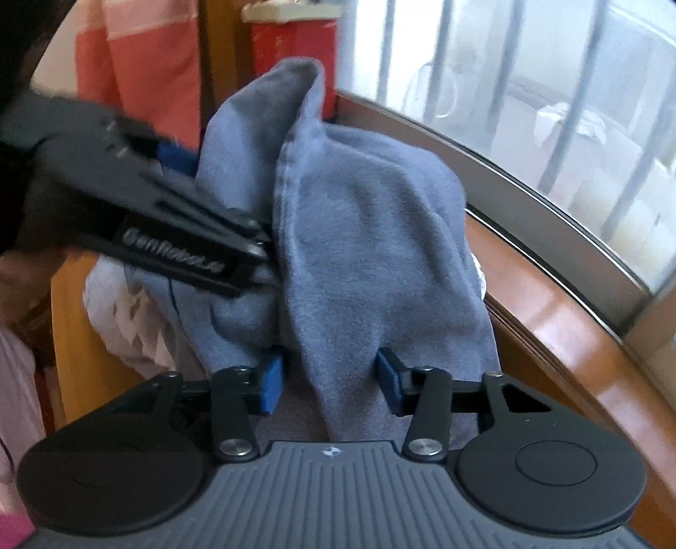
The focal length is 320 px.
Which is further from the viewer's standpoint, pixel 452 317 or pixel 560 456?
pixel 452 317

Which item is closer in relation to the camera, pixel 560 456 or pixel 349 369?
pixel 560 456

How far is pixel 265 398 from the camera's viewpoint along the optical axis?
85 millimetres

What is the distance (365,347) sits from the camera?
4.77 inches

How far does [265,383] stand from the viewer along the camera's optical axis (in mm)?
88

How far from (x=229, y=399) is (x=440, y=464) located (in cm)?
5.3

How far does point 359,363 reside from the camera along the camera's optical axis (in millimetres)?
120

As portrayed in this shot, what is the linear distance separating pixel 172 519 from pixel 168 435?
2.3 centimetres

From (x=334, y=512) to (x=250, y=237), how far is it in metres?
0.090

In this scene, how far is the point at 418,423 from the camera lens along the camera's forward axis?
6.6 centimetres

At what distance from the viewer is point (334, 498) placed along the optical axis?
0.044 meters

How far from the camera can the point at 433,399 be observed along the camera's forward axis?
0.077 meters

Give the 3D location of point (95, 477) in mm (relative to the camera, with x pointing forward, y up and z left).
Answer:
(38, -37, 45)

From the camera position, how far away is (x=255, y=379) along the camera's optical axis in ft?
0.293

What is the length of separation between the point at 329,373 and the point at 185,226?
0.071 metres

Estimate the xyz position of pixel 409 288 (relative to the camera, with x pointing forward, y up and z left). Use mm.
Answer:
(128, -6, -29)

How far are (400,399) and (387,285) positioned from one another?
0.048 m

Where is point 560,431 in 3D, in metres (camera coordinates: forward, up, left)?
(0.053, -0.035, -0.051)

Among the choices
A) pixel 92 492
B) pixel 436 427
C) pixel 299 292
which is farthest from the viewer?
pixel 299 292

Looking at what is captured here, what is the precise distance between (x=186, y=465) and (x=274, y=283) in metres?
0.080

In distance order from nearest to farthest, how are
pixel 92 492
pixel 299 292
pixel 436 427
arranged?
1. pixel 92 492
2. pixel 436 427
3. pixel 299 292

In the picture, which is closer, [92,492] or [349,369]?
[92,492]

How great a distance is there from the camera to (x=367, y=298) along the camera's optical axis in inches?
4.86
